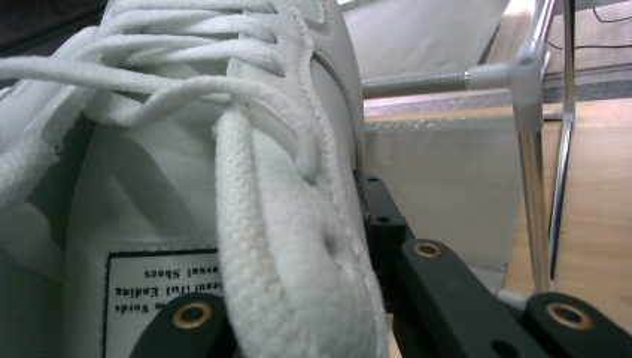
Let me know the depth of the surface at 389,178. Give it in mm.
Roughly 426 millimetres.

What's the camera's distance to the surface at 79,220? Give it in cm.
About 9.1 centimetres from the camera.

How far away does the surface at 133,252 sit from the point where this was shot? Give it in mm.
Its depth is about 87 millimetres.

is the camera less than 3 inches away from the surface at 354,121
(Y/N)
N

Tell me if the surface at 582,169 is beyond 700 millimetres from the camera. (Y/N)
N

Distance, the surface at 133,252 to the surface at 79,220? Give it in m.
They're about 0.020 metres apart.

